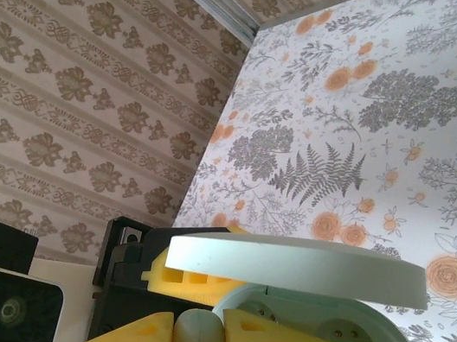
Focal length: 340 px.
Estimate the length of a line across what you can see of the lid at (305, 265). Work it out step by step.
True size ≈ 5.2 cm
Edges: (170, 245), (426, 283)
Size in the image = √((426 − 170)² + (283 − 245)²) = 259 px
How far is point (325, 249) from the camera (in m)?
0.06
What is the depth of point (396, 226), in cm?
37.1
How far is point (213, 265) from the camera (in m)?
0.07
